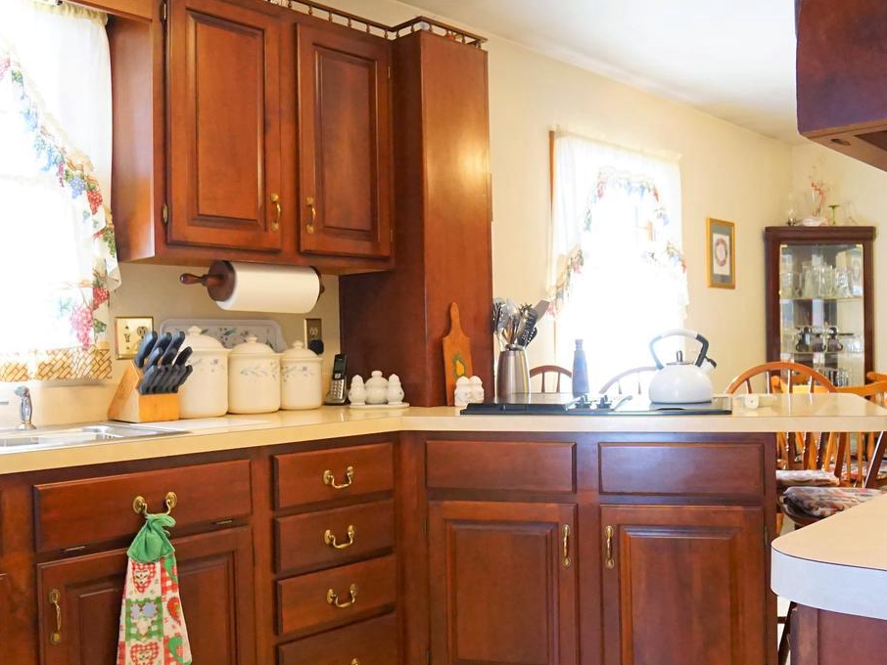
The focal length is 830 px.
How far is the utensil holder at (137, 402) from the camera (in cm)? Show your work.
Edges: (110, 401), (179, 401)
True span ≈ 20.0 cm
Span in the image = 179 - 110 = 69 px
Distance from the camera = focal length × true span / span in the image = 830 × 20.0 / 69 = 240.6 cm
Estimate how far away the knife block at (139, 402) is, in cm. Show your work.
Edges: (110, 397), (179, 397)
True span ≈ 19.9 cm
Span in the image = 179 - 110 = 69 px
Distance from the camera = focal length × true span / span in the image = 830 × 19.9 / 69 = 239.4 cm
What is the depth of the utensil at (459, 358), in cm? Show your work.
Edges: (454, 302), (455, 402)
True span ≈ 33.4 cm
Span in the image = √((455 - 454)² + (402 - 302)²) = 100 px
Distance from the camera = focal length × true span / span in the image = 830 × 33.4 / 100 = 277.2 cm
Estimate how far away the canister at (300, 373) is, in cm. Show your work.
Edges: (303, 344), (303, 410)
True span ≈ 22.0 cm
Span in the image = 410 - 344 = 66 px
Distance from the camera = focal length × true span / span in the image = 830 × 22.0 / 66 = 276.7 cm
